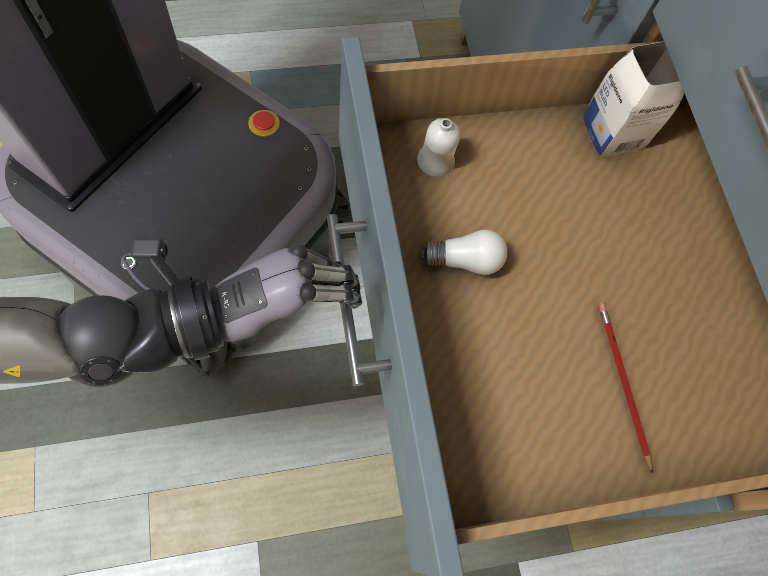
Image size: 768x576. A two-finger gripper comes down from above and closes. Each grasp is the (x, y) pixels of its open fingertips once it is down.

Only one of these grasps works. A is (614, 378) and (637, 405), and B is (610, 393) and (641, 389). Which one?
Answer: B

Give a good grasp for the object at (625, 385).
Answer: [[602, 391], [646, 385]]

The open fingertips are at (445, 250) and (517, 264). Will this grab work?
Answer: No

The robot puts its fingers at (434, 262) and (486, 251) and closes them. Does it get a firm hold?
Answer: No

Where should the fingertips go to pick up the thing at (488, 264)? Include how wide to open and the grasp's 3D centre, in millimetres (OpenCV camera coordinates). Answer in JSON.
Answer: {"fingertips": [[461, 281], [463, 229]], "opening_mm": 59, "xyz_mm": [82, -34, 682]}

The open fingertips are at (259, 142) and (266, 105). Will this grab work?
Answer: Yes

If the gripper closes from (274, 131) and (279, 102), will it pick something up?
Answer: No

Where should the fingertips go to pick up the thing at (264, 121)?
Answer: [[246, 125], [282, 121]]

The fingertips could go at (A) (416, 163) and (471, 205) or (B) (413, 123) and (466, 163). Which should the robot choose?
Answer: B

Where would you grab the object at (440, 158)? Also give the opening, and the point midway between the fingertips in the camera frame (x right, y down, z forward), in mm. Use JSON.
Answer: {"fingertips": [[415, 135], [465, 149]], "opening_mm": 55, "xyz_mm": [61, -155, 699]}

